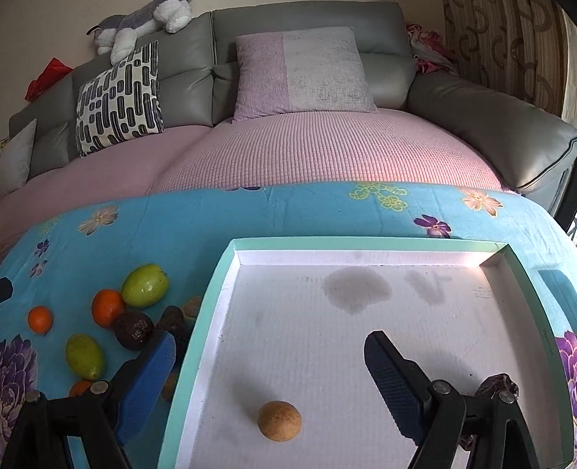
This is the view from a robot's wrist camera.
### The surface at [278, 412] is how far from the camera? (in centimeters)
12.2

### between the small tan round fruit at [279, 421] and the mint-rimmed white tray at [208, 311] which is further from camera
mint-rimmed white tray

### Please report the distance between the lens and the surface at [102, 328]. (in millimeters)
197

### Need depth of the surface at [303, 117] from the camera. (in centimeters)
61.3

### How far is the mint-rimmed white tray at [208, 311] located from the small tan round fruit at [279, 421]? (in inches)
3.8

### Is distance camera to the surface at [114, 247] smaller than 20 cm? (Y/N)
N

